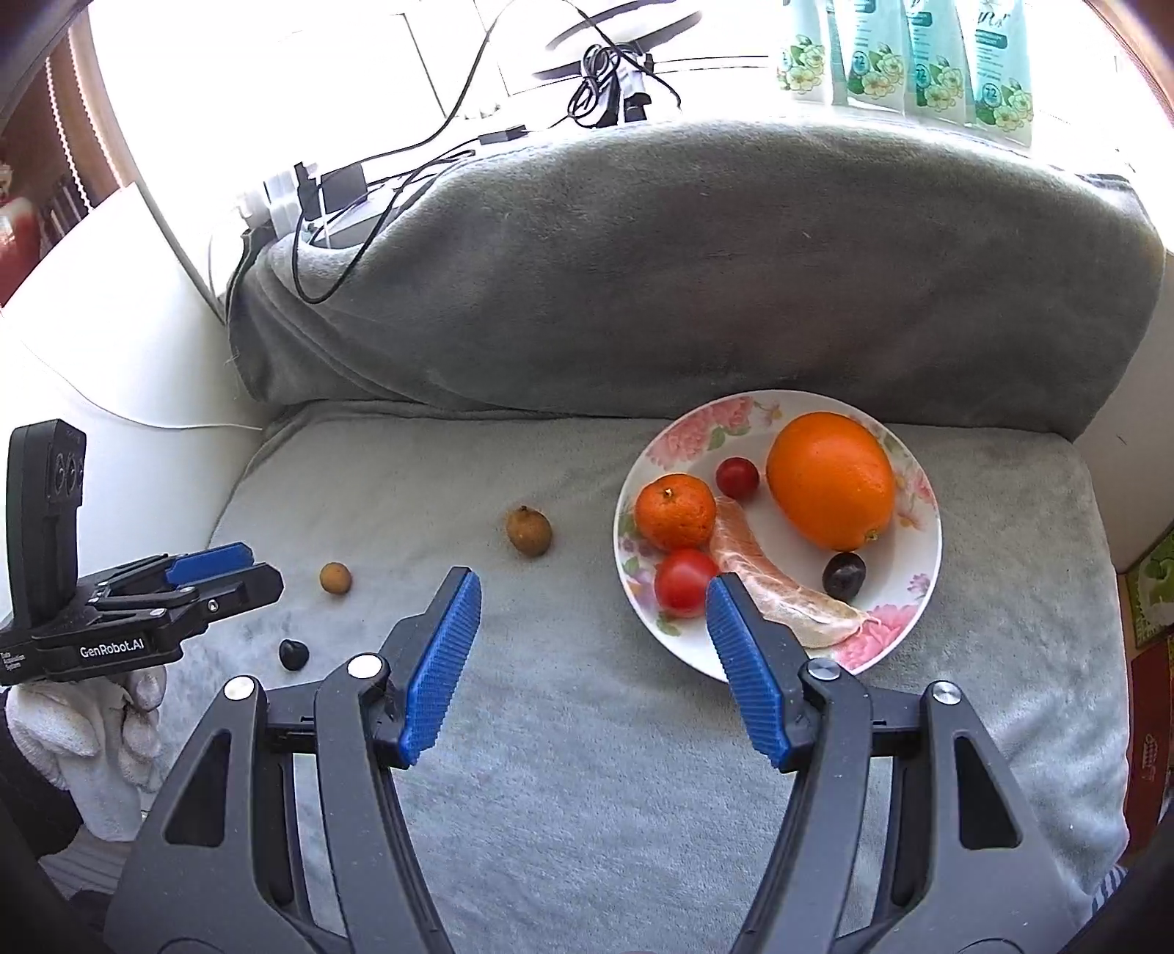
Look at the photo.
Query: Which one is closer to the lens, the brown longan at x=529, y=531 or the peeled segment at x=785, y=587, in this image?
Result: the peeled segment
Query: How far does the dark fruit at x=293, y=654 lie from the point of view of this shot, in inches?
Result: approx. 10.0 inches
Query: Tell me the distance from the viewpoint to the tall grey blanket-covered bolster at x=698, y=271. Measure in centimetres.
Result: approx. 22.3 centimetres
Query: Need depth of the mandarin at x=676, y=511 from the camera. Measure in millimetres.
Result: approx. 210 millimetres
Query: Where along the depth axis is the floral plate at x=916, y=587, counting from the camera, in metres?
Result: approx. 0.171 metres
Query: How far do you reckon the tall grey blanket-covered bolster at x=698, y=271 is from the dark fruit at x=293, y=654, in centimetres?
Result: approx. 36.6 centimetres
